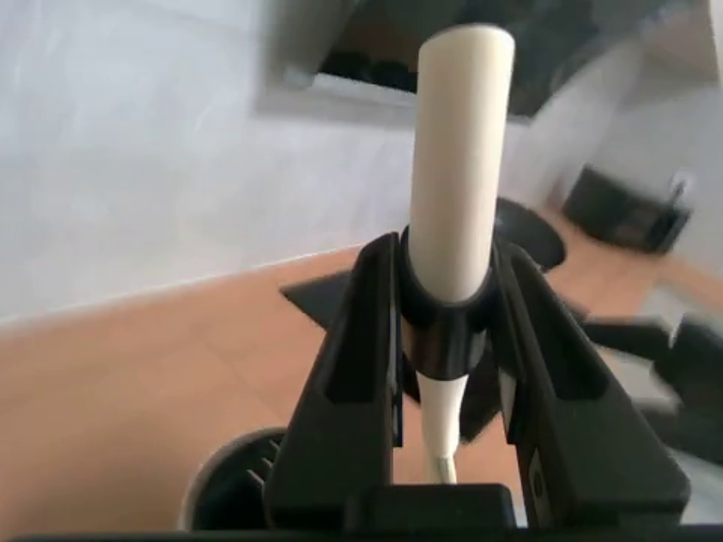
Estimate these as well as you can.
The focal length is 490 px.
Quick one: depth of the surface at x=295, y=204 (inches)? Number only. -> 38.6
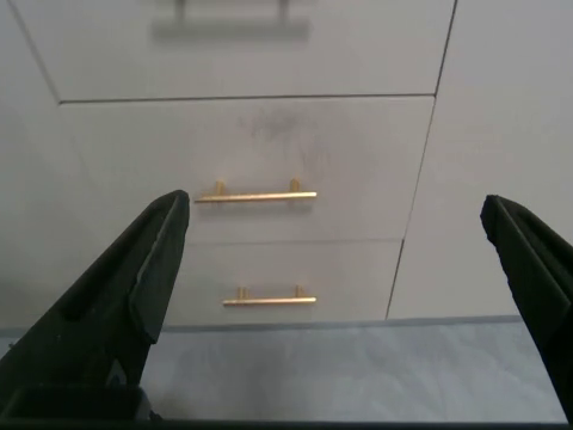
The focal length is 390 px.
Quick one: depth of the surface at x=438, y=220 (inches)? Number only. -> 21.1
